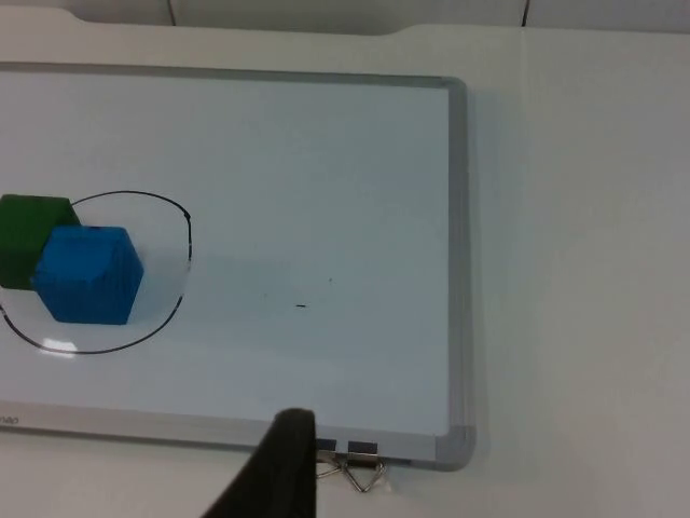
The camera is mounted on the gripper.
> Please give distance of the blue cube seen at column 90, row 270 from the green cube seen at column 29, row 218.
74 mm
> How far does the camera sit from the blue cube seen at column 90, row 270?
427 mm
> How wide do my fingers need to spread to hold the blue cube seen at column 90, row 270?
73 mm
